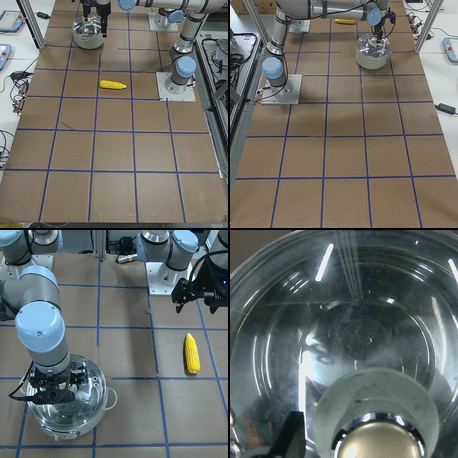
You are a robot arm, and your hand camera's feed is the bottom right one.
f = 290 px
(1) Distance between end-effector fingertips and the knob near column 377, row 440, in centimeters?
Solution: About 3 cm
